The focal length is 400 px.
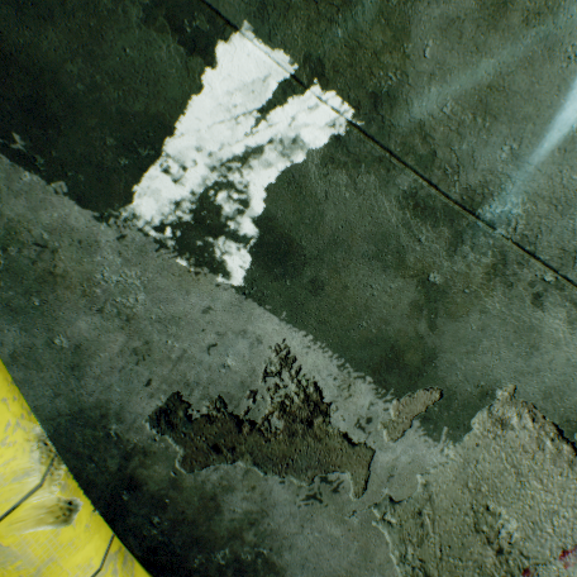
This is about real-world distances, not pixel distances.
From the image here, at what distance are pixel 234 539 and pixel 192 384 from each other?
2.86ft

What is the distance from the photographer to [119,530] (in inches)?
84.7

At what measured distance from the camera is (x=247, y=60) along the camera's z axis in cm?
172

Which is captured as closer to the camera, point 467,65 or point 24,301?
point 467,65

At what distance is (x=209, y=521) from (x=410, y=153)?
209 cm

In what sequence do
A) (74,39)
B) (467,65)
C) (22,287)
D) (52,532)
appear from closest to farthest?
(52,532) < (467,65) < (74,39) < (22,287)

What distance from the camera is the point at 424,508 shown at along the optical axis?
6.29 ft

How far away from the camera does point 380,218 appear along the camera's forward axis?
6.07 feet

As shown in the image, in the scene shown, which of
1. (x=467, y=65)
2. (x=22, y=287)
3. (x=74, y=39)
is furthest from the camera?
(x=22, y=287)

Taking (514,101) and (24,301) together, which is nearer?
(514,101)

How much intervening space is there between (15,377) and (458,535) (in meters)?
2.25

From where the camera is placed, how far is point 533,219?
170cm

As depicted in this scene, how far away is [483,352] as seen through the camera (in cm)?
184

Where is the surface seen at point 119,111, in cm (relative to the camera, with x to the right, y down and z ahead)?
(-70, -74, 177)

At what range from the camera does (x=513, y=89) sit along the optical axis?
1.57 meters

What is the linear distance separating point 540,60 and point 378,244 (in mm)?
922

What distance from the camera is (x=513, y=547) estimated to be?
5.83 ft

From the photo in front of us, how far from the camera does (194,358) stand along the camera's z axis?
202 centimetres

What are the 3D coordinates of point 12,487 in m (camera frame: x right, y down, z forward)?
(-0.88, 0.64, 1.33)

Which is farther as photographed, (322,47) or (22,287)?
(22,287)

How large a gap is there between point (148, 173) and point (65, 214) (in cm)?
41

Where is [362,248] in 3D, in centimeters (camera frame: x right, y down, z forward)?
(35, -18, 189)

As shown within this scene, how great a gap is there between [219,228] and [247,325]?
482 mm
